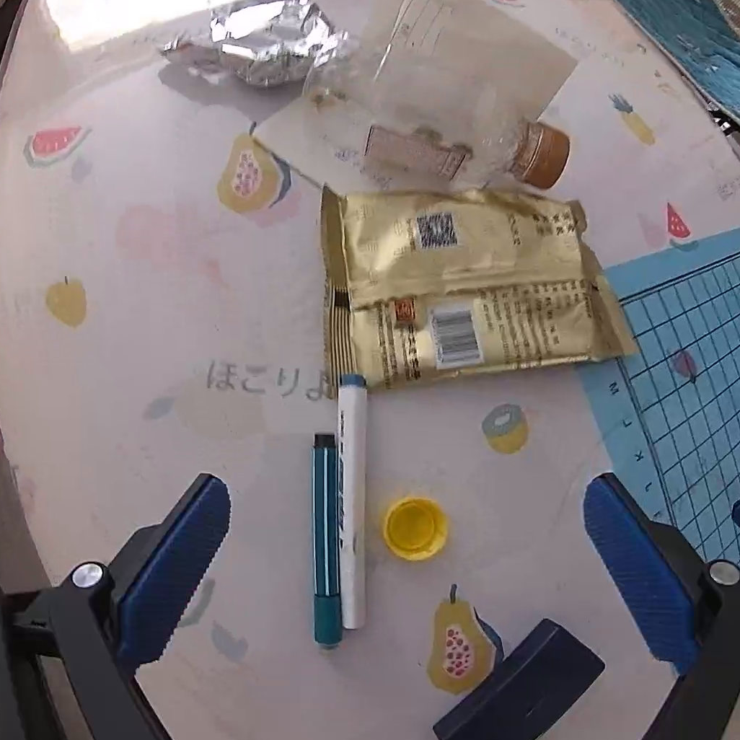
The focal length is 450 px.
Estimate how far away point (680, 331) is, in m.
0.270
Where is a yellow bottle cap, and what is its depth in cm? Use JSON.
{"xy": [417, 526], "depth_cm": 20.3}
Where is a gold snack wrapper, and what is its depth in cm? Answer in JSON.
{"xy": [464, 288], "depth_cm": 21.8}
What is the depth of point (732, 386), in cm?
27.4
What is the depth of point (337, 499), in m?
0.193
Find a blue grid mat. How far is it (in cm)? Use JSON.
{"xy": [738, 404], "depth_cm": 27.2}
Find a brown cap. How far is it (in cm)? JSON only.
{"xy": [544, 156], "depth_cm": 21.7}
